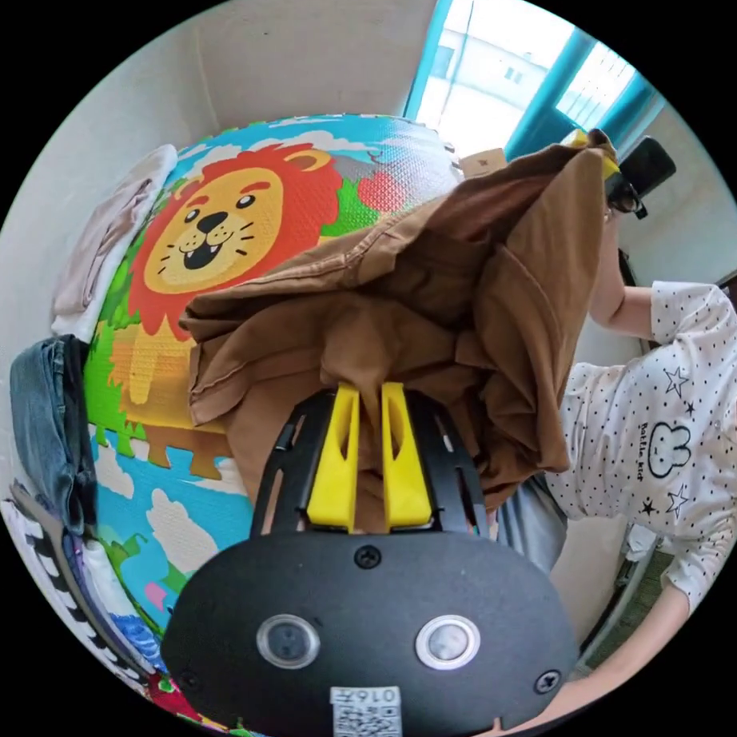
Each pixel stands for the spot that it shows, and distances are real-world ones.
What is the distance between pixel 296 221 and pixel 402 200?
0.171 meters

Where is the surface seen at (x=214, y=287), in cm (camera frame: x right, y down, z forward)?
(-21.5, -11.5, 26.1)

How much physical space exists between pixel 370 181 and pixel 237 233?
234 mm

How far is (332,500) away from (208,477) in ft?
0.854

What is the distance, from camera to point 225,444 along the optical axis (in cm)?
22.7

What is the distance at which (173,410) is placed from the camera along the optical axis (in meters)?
0.229

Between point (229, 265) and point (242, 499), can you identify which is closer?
point (242, 499)

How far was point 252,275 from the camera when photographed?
0.266 m

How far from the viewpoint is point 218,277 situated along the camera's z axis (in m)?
0.264

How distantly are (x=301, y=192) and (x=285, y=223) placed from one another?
0.078 m

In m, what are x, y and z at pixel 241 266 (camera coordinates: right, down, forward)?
(-0.175, -0.142, 0.267)

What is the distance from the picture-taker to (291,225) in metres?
0.284

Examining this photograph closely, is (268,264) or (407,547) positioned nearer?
(407,547)

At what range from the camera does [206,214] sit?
28.9 cm

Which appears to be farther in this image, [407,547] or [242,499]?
[242,499]

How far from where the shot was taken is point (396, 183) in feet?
1.031

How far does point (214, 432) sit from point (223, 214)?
0.352 m

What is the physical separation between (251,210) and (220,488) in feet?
1.349

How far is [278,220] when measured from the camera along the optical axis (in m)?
0.284

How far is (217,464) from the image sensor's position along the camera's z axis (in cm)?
22.2

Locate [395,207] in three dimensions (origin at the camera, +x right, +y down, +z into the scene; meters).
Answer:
(0.041, -0.253, 0.302)
